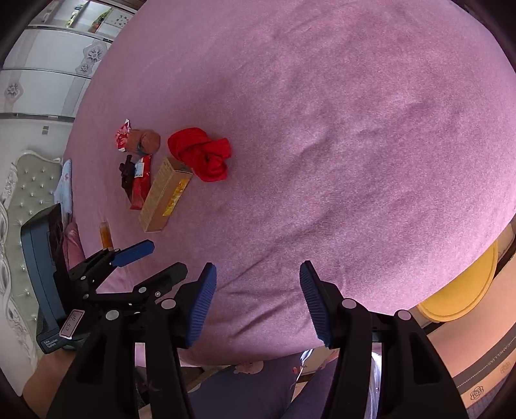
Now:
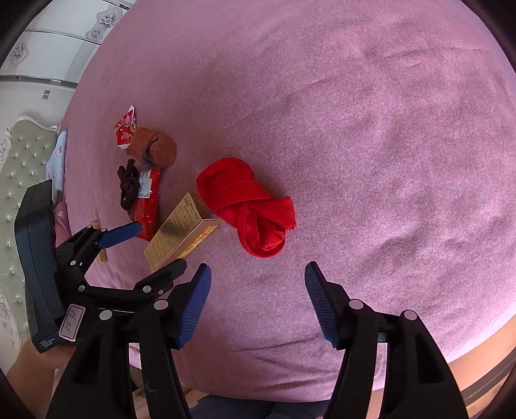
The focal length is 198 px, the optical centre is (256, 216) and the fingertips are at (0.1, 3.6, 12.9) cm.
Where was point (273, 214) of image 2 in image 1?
[214, 148]
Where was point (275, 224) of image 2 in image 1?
[216, 155]
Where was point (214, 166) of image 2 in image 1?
[178, 132]
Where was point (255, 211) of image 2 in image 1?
[203, 151]
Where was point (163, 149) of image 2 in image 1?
[151, 140]
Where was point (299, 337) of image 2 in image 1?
[257, 257]
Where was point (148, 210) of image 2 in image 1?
[142, 186]
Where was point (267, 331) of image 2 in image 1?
[232, 259]
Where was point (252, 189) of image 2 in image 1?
[201, 137]
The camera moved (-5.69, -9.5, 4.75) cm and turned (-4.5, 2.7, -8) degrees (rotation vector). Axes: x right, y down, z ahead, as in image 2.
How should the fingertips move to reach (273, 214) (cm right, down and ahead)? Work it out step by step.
In image 1: (214, 148)
Lens distortion: small
Corrected for the turn = (214, 148) rotated by (4.5, -2.7, 8) degrees = (214, 123)
Parallax in y = 123 - 214 = -91 px
Pixels from centre = 123 - 216 = -93 px
Depth = (focal length · move down - pixels from centre · move ahead) / parallax = (198 · (-9.5) - (-93) · 4.75) / (-91) = (-1881 - (-441.75)) / (-91) = -1439.25 / (-91) = 15.8 cm
Right of the camera = (x - centre x) · depth / focal length = (273 - 256) · 15.8 / 198 = 1.4 cm
Down from the camera = (y - centre y) · depth / focal length = (214 - 216) · 15.8 / 198 = -0.2 cm
From the fingertips = (right, down, depth) - fingertips = (1.4, -0.2, 15.8) - (0.1, 3.6, 12.9) = (1.3, -3.8, 2.9) cm
Is that point where the fingertips would close? no
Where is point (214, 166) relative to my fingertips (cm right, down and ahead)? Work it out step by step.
In image 1: (178, 132)
Lens distortion: too large to triangulate
Estimated depth ≈ 16.5 cm
Right of the camera ≈ -3.7 cm
Down from the camera ≈ -4.4 cm
From the fingertips = (right, down, depth) - fingertips = (-3.7, -4.4, 16.5) - (0.1, 3.6, 12.9) = (-3.8, -8.0, 3.6) cm
Is that point where the fingertips would close? no
